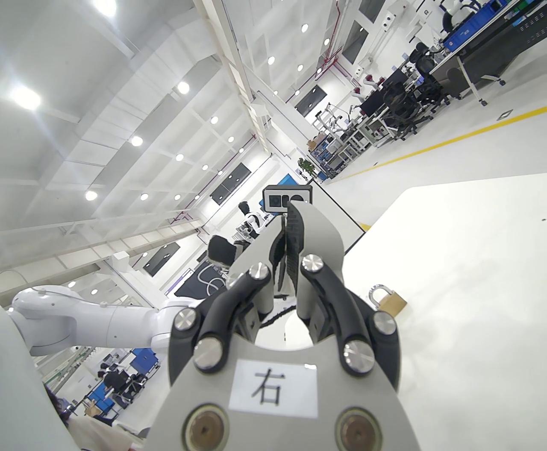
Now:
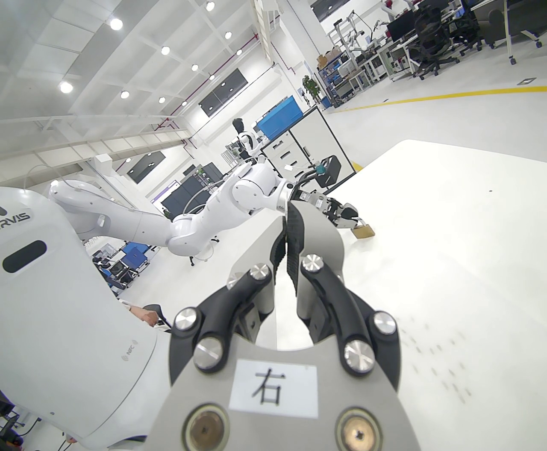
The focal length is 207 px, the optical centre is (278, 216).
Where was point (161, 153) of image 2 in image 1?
[176, 244]
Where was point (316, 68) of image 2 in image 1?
[308, 151]
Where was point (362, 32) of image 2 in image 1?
[340, 117]
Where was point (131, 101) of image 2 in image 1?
[150, 202]
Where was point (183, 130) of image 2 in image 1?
[196, 220]
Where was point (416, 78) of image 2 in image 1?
[398, 140]
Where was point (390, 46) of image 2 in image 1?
[367, 121]
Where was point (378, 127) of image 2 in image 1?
[377, 188]
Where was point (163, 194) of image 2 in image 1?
[176, 284]
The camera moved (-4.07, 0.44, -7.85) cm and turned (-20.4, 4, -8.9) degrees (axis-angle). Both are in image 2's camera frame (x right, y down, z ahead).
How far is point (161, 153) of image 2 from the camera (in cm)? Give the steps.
Same point in image 1: (176, 244)
Lens distortion: small
With the camera's turn undone = (176, 244) rotated by (20.4, -4, 8.9) degrees = (156, 151)
Parallax in x = 156 - 161 = -5 px, too small to triangulate
Estimated depth: about 609.9 cm
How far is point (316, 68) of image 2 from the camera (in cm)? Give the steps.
Same point in image 1: (308, 151)
Lens distortion: small
With the camera's turn undone = (308, 151) rotated by (20.4, -4, 8.9) degrees = (316, 63)
Parallax in y = 63 - 68 = -5 px, too small to triangulate
Estimated depth: about 524.2 cm
